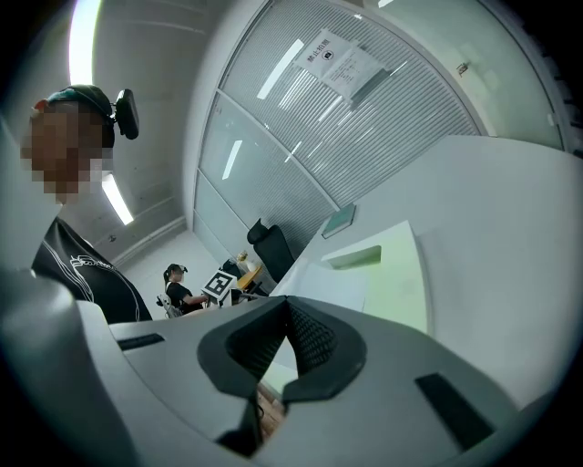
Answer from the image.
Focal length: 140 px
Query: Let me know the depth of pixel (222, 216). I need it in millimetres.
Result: 1971 millimetres.
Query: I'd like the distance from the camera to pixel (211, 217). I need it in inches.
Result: 86.1 inches.
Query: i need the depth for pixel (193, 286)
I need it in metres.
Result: 2.873 metres.
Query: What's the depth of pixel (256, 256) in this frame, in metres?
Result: 2.044 metres.
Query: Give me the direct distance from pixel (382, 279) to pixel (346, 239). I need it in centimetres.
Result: 36.7 centimetres.
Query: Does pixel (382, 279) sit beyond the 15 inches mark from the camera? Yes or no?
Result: No.
